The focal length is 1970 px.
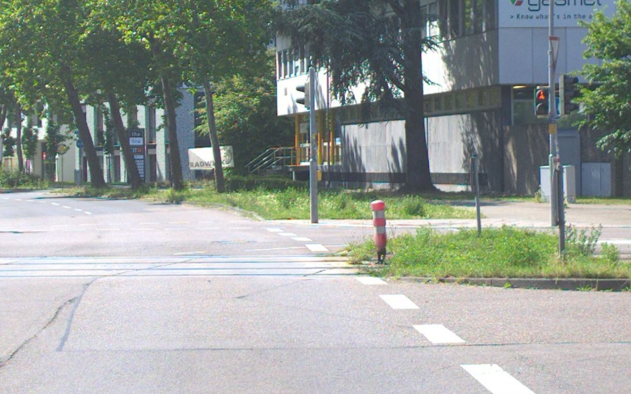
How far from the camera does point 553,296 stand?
62.9 ft

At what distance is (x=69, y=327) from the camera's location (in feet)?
54.8

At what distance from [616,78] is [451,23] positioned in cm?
1128

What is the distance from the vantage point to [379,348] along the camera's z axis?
15.0 metres

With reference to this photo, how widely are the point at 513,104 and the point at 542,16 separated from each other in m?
3.79

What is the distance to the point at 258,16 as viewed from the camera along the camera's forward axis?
6802 centimetres

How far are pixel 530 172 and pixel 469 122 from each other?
25.1 ft

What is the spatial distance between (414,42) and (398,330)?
4979 centimetres

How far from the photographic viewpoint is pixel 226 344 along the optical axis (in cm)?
1518

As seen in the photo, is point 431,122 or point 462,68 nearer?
point 431,122

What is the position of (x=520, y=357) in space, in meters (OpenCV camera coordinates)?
(1.47, 1.14, 14.11)

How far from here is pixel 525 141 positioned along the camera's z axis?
67789mm

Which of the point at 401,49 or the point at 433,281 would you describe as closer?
the point at 433,281

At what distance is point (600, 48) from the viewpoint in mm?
66813

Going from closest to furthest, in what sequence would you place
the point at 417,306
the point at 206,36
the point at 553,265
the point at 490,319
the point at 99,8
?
the point at 490,319 < the point at 417,306 < the point at 553,265 < the point at 206,36 < the point at 99,8

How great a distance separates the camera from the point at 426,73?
66.1 m

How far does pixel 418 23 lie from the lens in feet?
218

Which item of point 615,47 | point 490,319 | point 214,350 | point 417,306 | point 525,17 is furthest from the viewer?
point 525,17

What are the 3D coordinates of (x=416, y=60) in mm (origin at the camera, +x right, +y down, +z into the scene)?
(3375, -4521, 65430)

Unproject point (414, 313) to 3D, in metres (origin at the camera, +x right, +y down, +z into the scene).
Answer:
(0.88, 1.04, 17.59)

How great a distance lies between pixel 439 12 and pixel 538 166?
612cm

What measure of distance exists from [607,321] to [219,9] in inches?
1837

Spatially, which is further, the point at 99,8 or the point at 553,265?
the point at 99,8
